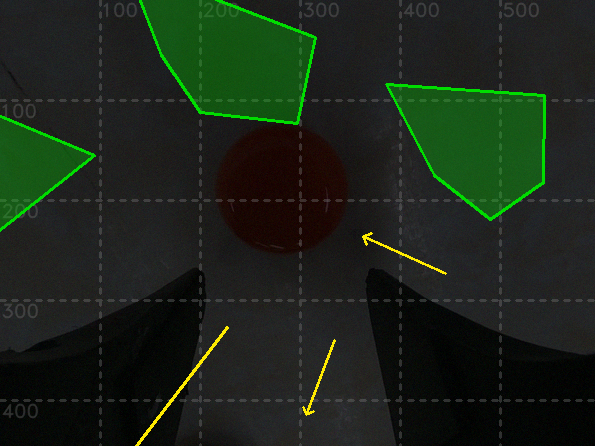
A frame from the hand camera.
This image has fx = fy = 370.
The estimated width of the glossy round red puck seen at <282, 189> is 4.9 cm.
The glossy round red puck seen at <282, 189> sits 12.8 cm from the camera.
